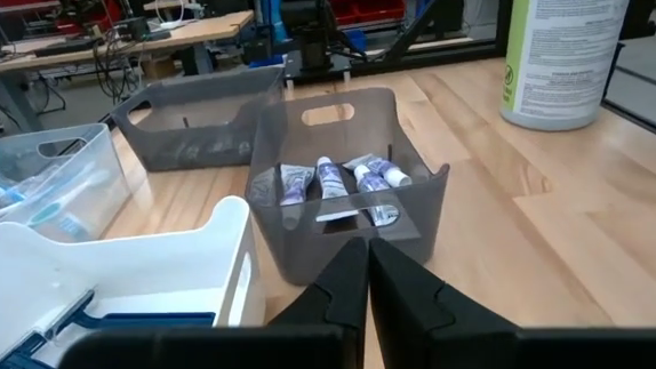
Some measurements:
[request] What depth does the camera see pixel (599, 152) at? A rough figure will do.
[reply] 15 in.
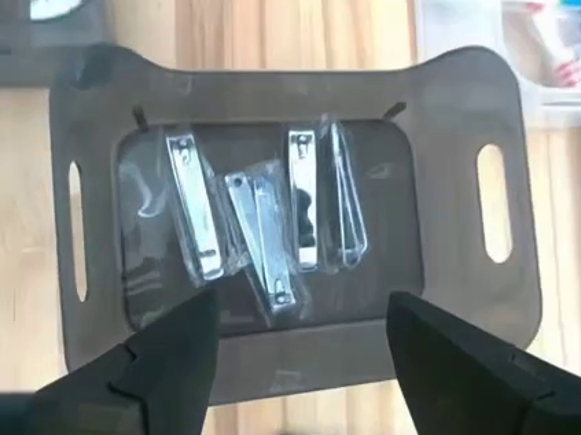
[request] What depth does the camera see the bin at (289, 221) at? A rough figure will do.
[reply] 10 in.
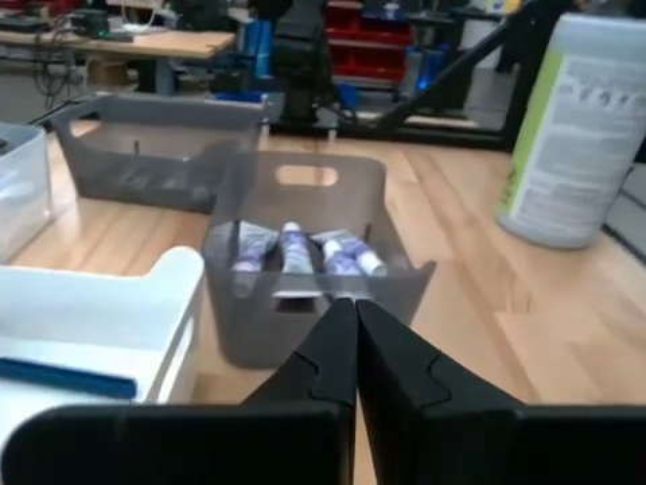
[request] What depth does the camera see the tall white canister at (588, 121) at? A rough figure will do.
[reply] 16 in.
